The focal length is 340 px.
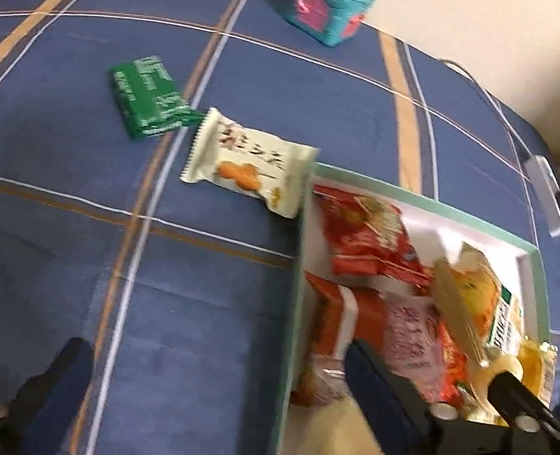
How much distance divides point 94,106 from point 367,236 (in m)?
0.23

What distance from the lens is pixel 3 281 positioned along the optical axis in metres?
0.16

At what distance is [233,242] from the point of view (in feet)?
0.72

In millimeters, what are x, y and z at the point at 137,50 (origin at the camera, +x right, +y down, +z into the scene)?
(-127, -172, 268)

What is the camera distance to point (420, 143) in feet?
1.07

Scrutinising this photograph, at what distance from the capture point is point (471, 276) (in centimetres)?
19.2

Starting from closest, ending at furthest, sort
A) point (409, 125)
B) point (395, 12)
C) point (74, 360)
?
1. point (74, 360)
2. point (409, 125)
3. point (395, 12)

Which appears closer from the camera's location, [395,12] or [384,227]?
[384,227]

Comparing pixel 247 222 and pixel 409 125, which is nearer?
pixel 247 222

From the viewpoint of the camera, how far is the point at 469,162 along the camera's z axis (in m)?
0.35

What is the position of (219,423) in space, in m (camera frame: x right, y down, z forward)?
(-0.031, 0.114, 0.170)

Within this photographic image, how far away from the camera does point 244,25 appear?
32.8cm

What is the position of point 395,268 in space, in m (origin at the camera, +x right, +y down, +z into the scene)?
(0.071, 0.024, 0.198)

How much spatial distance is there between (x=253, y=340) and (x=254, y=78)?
0.744 feet

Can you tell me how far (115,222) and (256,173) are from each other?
0.10m

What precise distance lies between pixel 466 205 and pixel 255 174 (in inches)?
9.16

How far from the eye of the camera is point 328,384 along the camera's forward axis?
0.17 meters

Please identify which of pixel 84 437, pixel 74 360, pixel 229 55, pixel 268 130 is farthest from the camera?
pixel 229 55

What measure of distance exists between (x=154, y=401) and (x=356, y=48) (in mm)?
422

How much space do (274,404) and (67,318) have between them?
0.449 ft

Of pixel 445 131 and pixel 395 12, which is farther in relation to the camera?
pixel 395 12

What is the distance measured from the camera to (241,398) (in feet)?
0.59

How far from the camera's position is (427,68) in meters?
0.42
